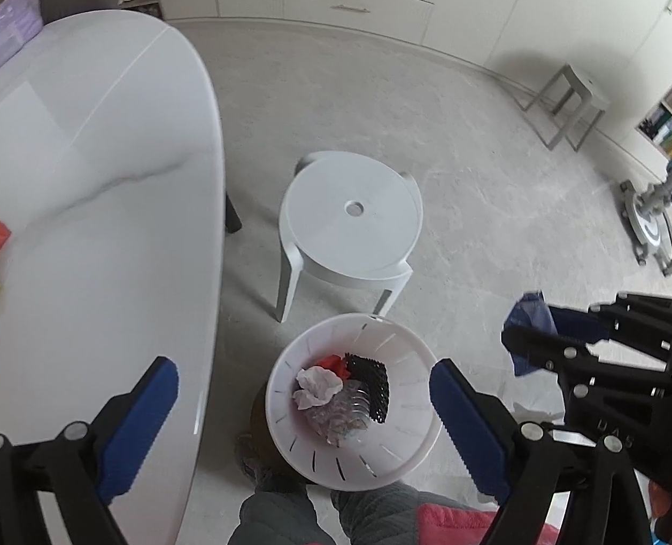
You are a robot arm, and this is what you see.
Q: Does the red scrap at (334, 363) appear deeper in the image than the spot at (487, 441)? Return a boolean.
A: true
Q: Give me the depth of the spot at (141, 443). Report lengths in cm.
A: The depth is 7 cm.
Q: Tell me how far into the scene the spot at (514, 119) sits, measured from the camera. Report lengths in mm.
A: Close to 1448 mm.
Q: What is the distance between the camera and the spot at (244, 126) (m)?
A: The camera is 1.21 m from the spot at (244, 126).
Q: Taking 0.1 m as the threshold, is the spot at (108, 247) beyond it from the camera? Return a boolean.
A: true
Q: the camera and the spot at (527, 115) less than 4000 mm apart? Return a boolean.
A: true
